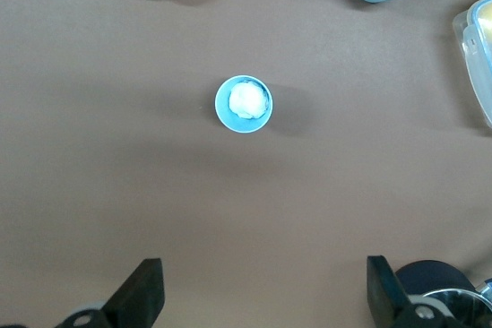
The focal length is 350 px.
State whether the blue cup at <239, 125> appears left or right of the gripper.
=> left
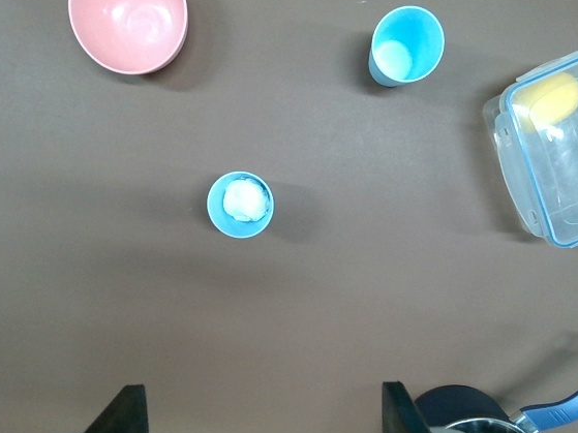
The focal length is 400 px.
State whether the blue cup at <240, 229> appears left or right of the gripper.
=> left
